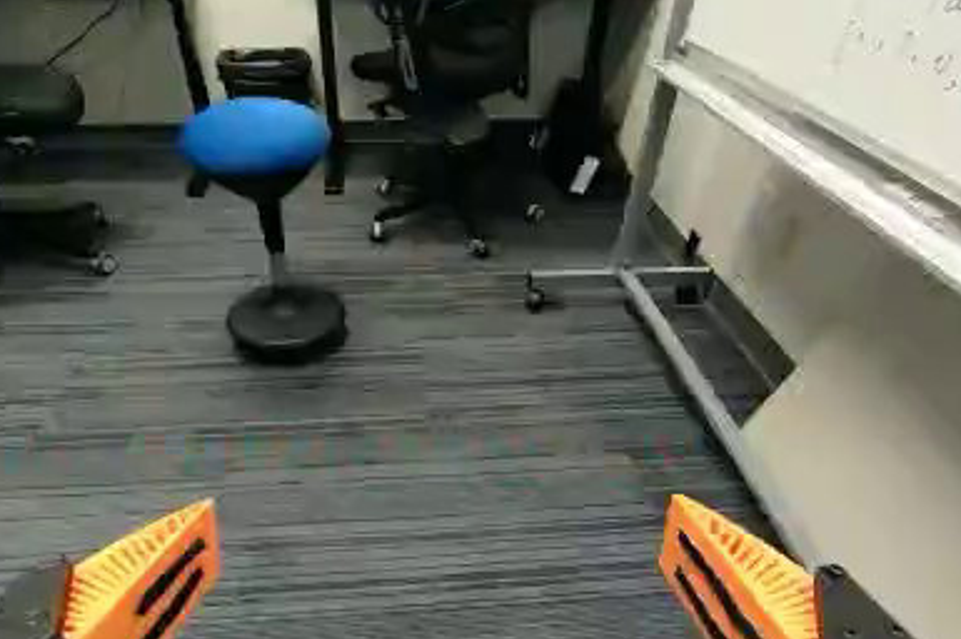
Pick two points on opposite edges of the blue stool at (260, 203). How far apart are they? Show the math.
Physical size ≈ 60.8 cm
Edge pixels: (250, 97), (275, 361)
Apparent size = sqrt((275 - 250)^2 + (361 - 97)^2) = 265 px
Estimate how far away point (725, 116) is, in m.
1.105
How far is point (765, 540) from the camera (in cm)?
118.7
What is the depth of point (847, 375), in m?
1.111
